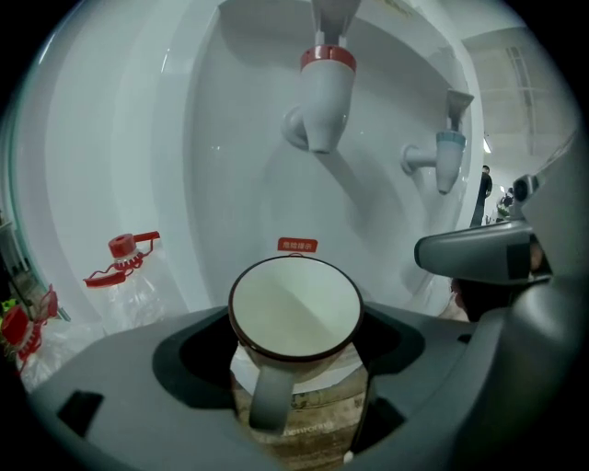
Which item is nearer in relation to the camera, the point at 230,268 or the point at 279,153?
the point at 279,153

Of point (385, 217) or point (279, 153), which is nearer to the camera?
point (279, 153)

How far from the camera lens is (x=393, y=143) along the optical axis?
0.094 metres

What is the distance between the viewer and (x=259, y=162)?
0.270 ft

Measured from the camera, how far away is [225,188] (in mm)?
84

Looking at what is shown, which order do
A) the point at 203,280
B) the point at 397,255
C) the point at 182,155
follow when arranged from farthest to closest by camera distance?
the point at 397,255, the point at 203,280, the point at 182,155

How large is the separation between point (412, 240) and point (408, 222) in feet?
0.096

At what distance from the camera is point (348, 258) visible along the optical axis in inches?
4.94

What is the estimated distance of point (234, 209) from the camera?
0.090m

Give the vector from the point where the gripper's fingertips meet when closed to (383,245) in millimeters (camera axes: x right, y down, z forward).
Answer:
(83, -44, 19)

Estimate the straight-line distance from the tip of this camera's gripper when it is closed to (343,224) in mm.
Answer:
71

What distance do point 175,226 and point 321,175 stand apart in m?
0.114

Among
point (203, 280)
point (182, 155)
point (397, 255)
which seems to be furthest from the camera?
point (397, 255)

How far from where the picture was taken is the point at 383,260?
0.137 metres

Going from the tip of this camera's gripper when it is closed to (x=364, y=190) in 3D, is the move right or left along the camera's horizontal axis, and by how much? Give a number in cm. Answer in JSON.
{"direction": "right", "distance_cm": 5.0}

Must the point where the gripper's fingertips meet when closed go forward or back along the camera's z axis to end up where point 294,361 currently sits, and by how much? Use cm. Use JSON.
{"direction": "back", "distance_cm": 4.7}

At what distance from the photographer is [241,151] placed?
7.8 cm

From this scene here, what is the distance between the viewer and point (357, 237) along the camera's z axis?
0.391 ft

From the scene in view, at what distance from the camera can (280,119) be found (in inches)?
2.91

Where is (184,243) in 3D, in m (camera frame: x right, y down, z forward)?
(-0.084, 0.006, 0.090)

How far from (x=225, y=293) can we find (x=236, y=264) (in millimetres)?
34

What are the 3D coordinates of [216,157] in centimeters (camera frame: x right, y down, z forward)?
(-5.0, -5.0, 7.6)

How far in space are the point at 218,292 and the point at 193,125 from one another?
0.426 ft

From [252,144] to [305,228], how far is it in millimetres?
69

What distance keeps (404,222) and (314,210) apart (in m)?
0.104

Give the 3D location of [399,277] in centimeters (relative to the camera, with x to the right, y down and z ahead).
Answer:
(13.8, 5.5, 15.3)

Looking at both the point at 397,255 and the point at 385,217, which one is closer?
the point at 385,217
